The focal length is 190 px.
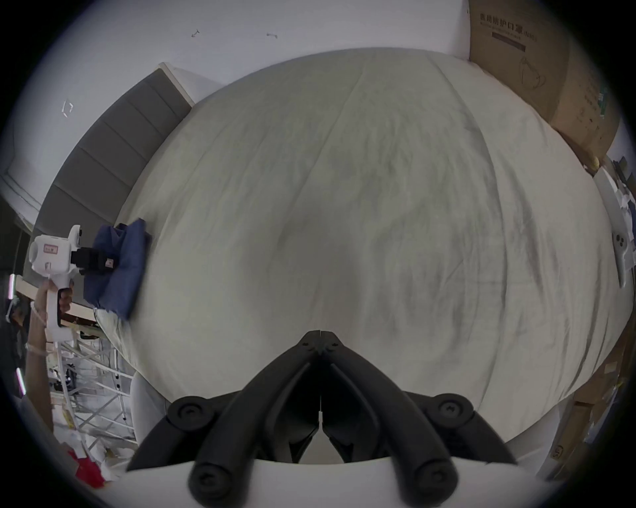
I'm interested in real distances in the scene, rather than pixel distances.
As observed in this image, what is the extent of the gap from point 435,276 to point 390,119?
0.232 meters

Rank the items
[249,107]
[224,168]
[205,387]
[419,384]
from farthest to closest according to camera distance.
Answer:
[249,107], [224,168], [205,387], [419,384]

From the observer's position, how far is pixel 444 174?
167 millimetres

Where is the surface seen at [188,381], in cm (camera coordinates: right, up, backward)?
(-15.5, -15.3, -15.7)

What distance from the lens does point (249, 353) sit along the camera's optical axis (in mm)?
155

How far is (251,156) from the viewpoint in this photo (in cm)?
25.5

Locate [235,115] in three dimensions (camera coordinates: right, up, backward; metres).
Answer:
(-0.206, 0.350, -0.359)

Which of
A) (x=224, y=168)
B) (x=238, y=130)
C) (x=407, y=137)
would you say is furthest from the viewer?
(x=238, y=130)

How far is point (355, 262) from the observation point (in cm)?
16.0

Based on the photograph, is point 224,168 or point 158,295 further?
point 224,168

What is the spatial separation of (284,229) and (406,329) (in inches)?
5.80

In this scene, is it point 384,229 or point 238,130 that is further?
point 238,130

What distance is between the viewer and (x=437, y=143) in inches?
7.24

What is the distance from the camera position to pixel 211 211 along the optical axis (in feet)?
0.766

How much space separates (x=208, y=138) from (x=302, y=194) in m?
0.360

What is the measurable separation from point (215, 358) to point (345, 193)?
0.732ft

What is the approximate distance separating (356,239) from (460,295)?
4.14 inches

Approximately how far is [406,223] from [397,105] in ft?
0.774

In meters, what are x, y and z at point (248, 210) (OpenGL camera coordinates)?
(-0.083, 0.053, -0.213)

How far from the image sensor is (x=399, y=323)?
0.134 meters

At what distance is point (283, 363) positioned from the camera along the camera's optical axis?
7.3 centimetres

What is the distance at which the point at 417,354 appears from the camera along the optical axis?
0.121 m
